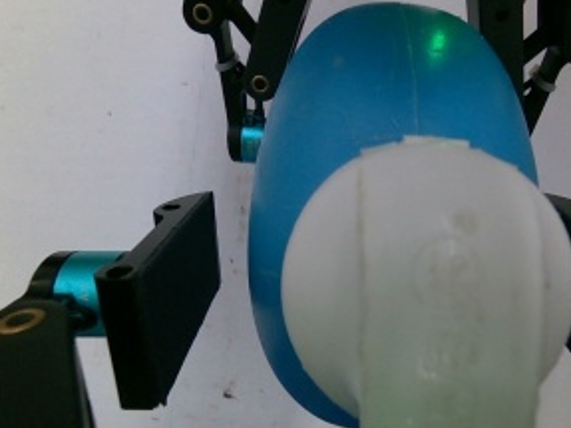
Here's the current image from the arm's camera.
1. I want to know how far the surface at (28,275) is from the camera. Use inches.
13.5
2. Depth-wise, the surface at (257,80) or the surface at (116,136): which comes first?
surface at (257,80)
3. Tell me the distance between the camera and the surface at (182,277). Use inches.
3.5
